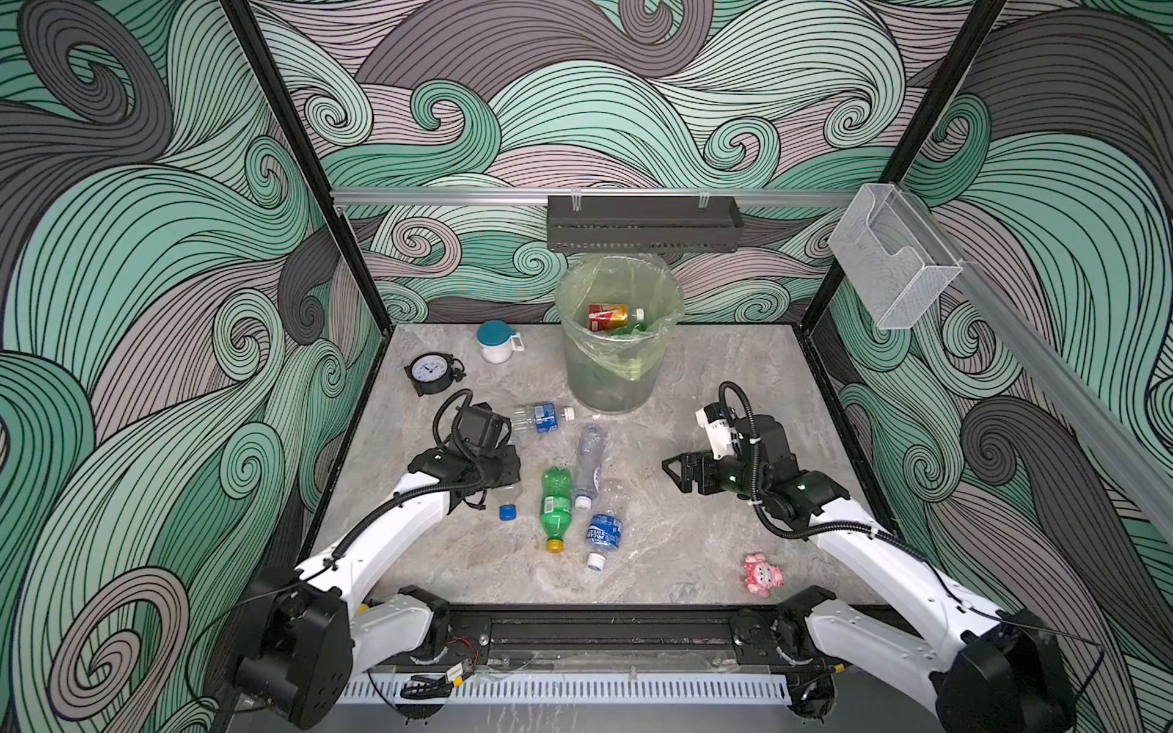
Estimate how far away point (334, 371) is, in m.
1.033
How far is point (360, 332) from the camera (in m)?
1.147
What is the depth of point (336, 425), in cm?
103.6
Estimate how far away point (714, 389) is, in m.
1.096
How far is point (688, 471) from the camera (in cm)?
72.4
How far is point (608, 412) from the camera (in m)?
1.045
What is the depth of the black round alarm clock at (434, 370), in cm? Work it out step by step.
Edges: (413, 384), (455, 356)
True size ≈ 12.5 cm
Size in the image = sqrt((455 - 413)^2 + (384 - 356)^2) = 50 px
Focal length ≈ 440 px
Depth = focal length * true size / size in the image = 440 * 12.5 / 50 = 110.0 cm
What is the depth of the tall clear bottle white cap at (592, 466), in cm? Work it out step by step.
Edges: (586, 509), (597, 424)
True size ≈ 18.9 cm
Size in the image = sqrt((597 - 586)^2 + (509 - 424)^2) = 86 px
Depth = focal length * true size / size in the image = 440 * 18.9 / 86 = 96.7 cm
